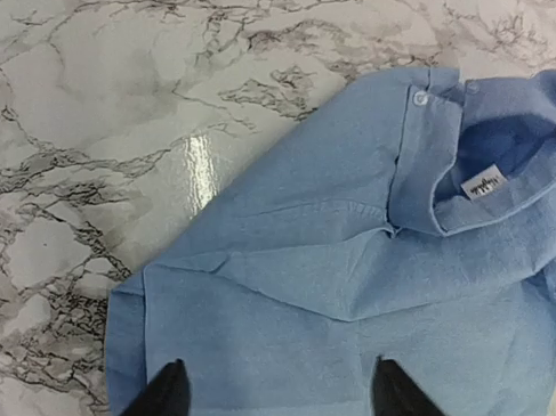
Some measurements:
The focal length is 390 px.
gap fingertips the light blue shirt @ x=347, y=253 (meters) = 0.140
